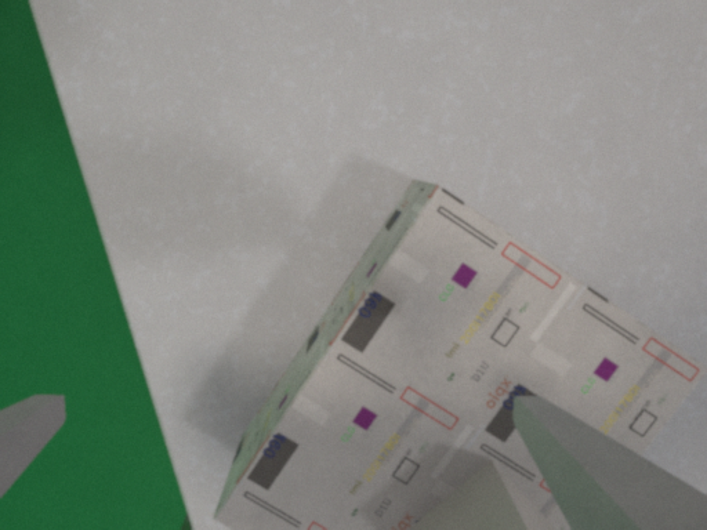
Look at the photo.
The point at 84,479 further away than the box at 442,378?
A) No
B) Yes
B) Yes
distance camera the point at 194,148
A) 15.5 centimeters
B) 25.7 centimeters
B) 25.7 centimeters
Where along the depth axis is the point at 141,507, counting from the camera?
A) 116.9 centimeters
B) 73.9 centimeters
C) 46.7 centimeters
B) 73.9 centimeters
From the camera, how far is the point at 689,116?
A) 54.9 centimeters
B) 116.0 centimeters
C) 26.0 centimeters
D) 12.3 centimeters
C) 26.0 centimeters
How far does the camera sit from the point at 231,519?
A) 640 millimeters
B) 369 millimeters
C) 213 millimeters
C) 213 millimeters
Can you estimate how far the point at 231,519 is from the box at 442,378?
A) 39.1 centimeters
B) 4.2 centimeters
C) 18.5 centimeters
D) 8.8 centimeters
D) 8.8 centimeters
